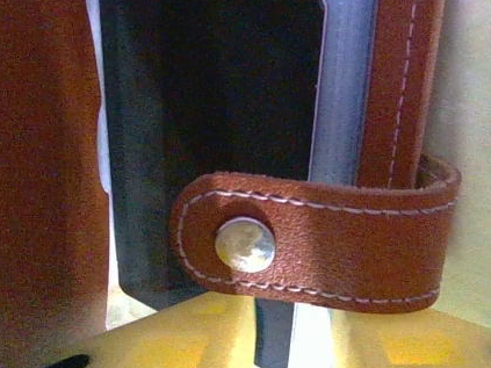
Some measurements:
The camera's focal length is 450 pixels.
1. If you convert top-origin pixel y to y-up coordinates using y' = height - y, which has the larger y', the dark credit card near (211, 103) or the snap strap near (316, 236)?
the dark credit card
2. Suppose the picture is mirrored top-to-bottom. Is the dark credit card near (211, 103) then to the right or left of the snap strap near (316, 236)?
left
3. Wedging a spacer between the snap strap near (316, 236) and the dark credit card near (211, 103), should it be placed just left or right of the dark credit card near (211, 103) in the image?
right
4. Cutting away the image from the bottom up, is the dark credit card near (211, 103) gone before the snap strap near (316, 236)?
no
